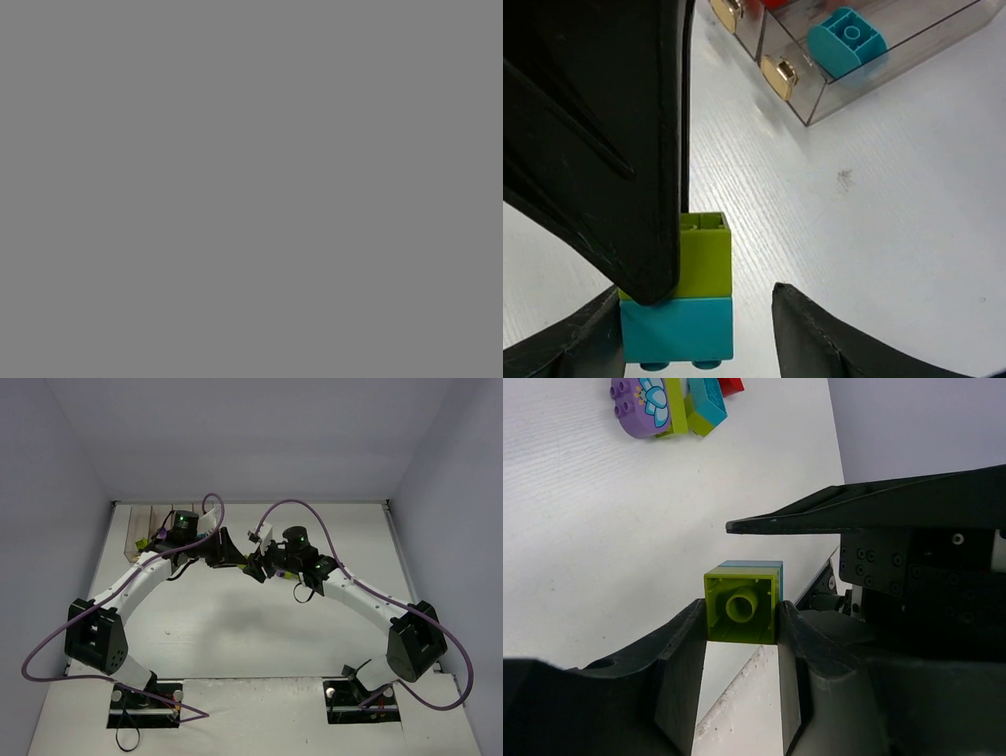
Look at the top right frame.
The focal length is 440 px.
Measured sideways from the fingers, the position of the teal brick @ column 679, row 328 is 0.6 cm left.
